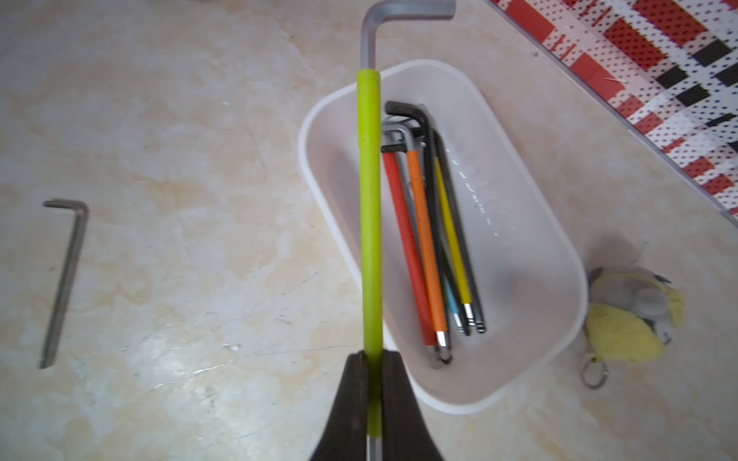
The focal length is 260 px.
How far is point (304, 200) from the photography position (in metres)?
0.260

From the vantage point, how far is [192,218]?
0.244m

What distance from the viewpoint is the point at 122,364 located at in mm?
215

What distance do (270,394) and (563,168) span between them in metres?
0.385

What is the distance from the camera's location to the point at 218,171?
255 mm

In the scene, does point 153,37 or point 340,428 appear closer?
point 340,428

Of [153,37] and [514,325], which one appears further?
[153,37]

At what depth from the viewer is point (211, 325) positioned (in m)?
0.228

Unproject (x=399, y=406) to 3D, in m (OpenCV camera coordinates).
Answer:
(0.008, 0.044, 0.069)

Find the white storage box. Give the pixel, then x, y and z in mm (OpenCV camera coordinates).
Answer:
(574, 303), at (171, 58, 215)

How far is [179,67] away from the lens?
0.273 metres

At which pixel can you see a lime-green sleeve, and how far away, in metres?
(369, 200), 0.072 metres

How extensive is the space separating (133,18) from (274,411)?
1.313 feet

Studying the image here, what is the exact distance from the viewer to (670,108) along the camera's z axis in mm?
317

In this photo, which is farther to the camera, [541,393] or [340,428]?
[541,393]

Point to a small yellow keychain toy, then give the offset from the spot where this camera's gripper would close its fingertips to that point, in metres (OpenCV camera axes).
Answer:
[626,318], offset (0.229, 0.025, 0.135)

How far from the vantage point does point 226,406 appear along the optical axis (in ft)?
0.713

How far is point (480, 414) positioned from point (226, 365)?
232mm

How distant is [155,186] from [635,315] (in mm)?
453

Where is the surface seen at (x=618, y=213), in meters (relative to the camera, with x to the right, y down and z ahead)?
(0.295, -0.017, 0.305)
